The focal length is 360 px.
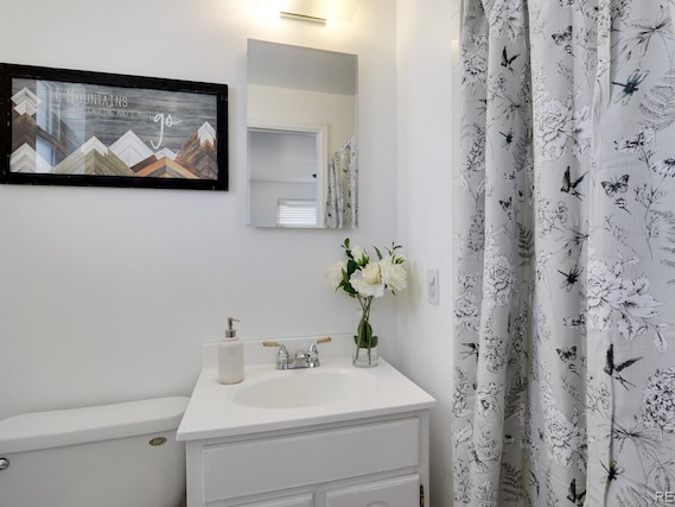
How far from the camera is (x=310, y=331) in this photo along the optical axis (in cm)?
141

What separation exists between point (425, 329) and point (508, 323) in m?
0.48

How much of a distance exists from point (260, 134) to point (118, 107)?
0.47 meters

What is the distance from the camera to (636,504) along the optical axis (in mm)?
513

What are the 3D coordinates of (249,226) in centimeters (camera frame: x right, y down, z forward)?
(-32, -10, 135)

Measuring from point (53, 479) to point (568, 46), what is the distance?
161 cm

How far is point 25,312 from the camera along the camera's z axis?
1200mm

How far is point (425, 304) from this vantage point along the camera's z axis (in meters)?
1.26

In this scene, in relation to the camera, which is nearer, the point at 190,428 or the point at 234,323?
the point at 190,428

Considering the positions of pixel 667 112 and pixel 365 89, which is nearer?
pixel 667 112

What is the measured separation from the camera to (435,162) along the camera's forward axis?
119cm

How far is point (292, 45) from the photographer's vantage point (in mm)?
1391

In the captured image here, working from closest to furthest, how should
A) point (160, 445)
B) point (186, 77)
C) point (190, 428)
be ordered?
point (190, 428) < point (160, 445) < point (186, 77)

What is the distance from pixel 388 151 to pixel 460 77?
1.89ft

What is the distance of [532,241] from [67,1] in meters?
1.62

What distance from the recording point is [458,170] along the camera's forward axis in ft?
3.35

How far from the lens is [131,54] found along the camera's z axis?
128cm

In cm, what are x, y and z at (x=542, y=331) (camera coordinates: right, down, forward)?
(42, 16, 73)

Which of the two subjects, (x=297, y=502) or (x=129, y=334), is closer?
(x=297, y=502)

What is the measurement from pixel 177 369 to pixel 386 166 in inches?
43.1

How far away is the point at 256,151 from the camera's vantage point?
1.35 m

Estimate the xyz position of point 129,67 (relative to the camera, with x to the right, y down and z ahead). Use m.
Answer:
(-0.71, -0.64, 1.28)

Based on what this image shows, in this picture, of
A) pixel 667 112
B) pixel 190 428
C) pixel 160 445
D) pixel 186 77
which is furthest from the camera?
pixel 186 77
